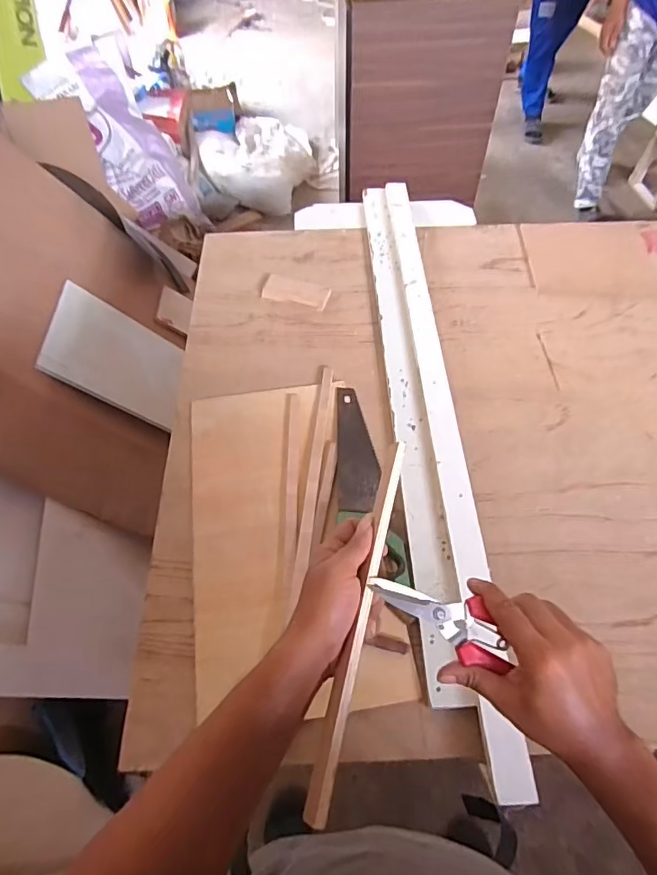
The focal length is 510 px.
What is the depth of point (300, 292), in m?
1.23
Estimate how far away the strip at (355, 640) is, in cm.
43.2
